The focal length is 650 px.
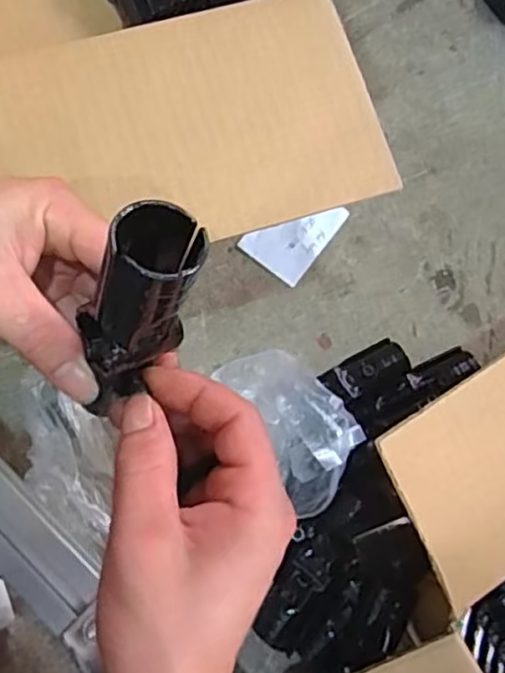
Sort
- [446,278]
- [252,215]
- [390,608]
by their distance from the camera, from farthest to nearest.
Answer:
[446,278], [390,608], [252,215]

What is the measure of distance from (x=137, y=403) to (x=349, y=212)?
427 mm

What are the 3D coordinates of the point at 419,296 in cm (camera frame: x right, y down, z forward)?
(15.8, -4.0, 63.3)

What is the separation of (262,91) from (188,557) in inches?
9.91

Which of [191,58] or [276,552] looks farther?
[191,58]

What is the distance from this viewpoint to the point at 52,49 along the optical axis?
35.0 cm

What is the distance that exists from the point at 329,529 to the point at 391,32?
20.31 inches

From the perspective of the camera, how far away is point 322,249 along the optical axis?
634 millimetres

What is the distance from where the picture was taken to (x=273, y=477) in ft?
0.846

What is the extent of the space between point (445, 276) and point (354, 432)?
274 mm

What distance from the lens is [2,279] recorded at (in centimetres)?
25.4

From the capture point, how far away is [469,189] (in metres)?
0.664

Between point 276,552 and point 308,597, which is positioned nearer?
point 276,552

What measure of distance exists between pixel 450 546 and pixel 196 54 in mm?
327

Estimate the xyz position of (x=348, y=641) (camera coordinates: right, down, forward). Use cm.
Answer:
(7.4, 23.7, 54.0)

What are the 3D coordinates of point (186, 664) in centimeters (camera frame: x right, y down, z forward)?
(-2.4, 11.4, 23.9)

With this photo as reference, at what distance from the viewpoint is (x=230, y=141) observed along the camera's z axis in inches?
13.91

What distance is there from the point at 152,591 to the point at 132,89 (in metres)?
0.255

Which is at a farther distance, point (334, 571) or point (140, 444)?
point (334, 571)

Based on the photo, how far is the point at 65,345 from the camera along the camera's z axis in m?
0.265

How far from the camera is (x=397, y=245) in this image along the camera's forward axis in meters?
0.644

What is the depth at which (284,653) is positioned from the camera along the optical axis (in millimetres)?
543

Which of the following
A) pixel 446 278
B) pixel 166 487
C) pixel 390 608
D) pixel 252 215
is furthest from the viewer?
pixel 446 278
